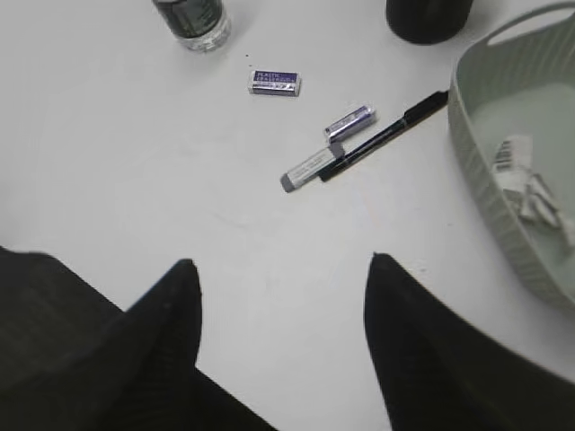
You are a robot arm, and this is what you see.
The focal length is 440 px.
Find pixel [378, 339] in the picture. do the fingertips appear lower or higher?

higher

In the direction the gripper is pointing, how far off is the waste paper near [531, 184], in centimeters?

20.8 centimeters

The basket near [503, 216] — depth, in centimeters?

29.6 centimeters

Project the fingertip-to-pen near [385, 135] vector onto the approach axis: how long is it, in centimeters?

27.1 centimeters

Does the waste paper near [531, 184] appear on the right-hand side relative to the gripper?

yep

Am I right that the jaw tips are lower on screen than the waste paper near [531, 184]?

yep

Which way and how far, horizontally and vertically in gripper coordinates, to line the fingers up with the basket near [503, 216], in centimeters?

right by 14.9 centimeters; down by 6.0 centimeters

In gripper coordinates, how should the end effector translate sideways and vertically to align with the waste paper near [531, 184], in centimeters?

right by 19.1 centimeters; down by 5.6 centimeters

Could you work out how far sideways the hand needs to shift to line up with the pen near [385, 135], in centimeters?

right by 9.3 centimeters

